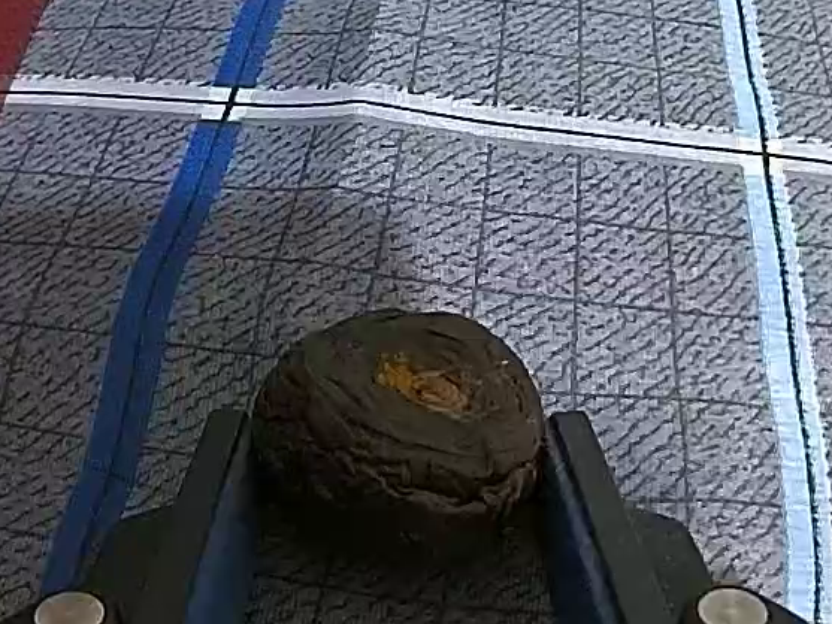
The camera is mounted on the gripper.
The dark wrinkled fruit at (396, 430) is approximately 3.5 cm in width.
